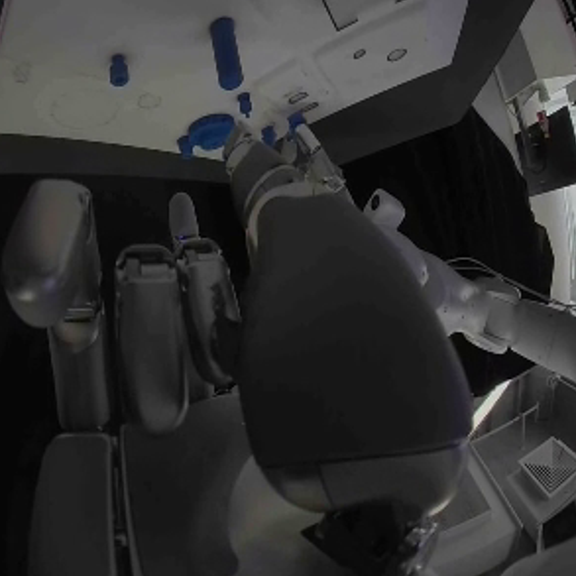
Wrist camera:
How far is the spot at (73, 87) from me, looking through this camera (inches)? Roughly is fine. 5 in
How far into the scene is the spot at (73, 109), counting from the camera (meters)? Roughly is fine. 0.16 m
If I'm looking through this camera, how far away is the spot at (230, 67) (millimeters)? 130 mm
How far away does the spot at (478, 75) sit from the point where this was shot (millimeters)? 319 mm
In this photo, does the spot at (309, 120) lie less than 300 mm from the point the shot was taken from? no
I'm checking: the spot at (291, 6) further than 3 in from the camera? yes
